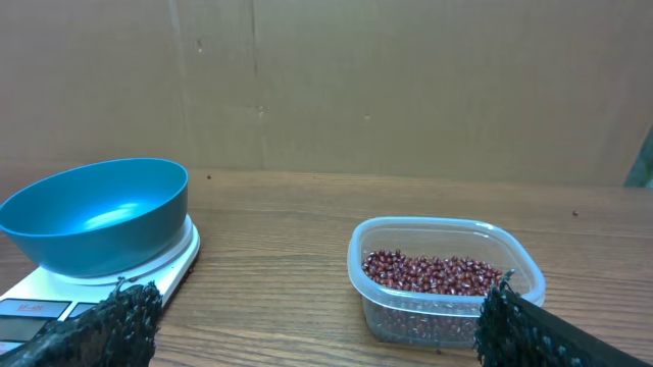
Cropping away the half of the image without the part of the white scale near [51, 296], which half would be kept, right or left? left
Should a centred tool travel towards or away from the right side of the frame to grab the white scale near [51, 296]? away from
If someone blew on the blue bowl near [98, 209] from the side facing away from the middle of the photo, which way would it drift in the image, left or right? right
